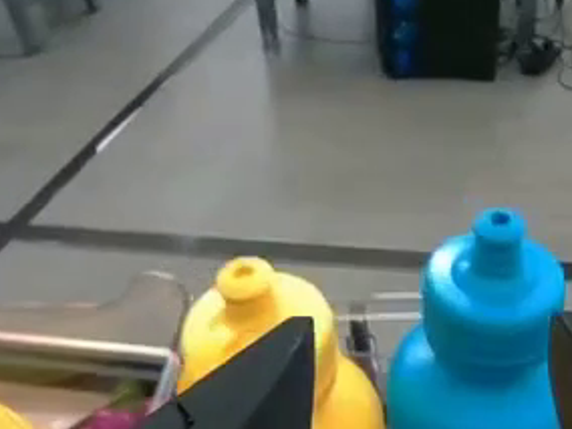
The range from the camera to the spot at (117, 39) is 3351 mm.
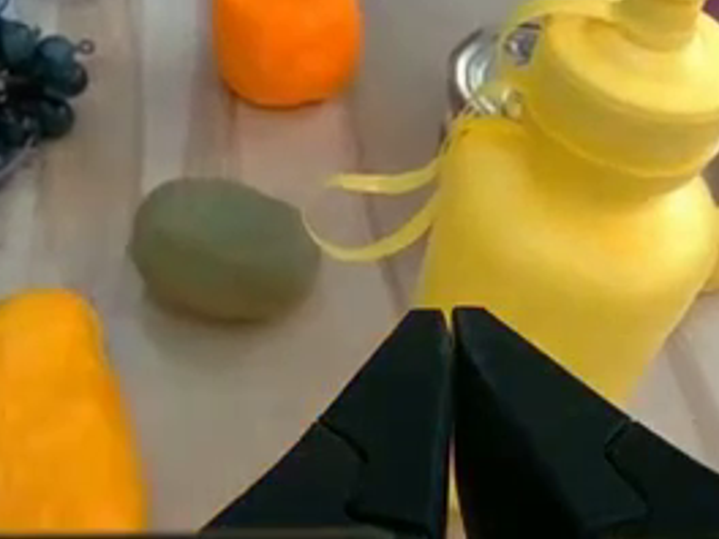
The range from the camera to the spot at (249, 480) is 309 mm.
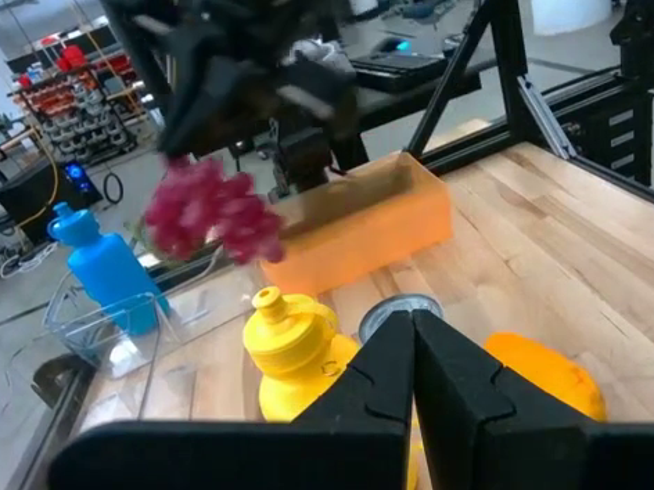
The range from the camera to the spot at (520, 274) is 473 mm.
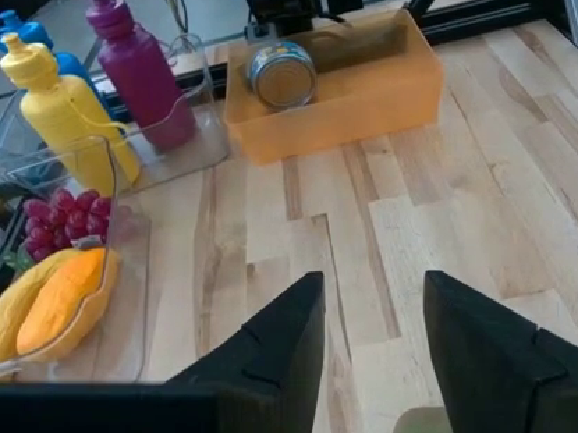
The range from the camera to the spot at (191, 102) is 684 mm.
